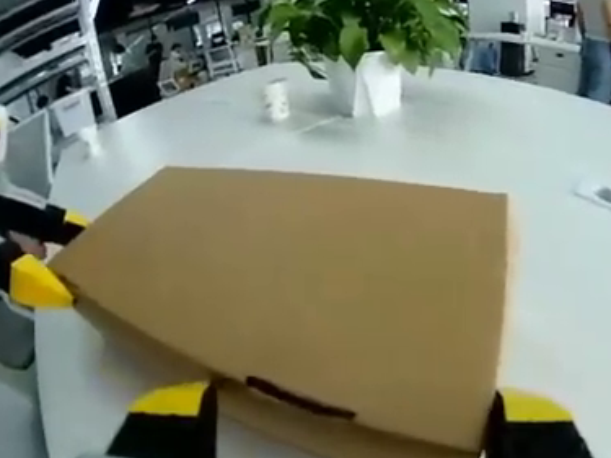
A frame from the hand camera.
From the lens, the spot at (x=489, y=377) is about 3.4 in away.
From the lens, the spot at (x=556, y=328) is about 7.4 in away.
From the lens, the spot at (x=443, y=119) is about 22.1 in away.
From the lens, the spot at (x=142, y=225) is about 8.1 in away.
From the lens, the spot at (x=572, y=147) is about 16.2 in away.
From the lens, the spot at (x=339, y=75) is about 23.1 in away.
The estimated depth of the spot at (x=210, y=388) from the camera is 4.1 in.
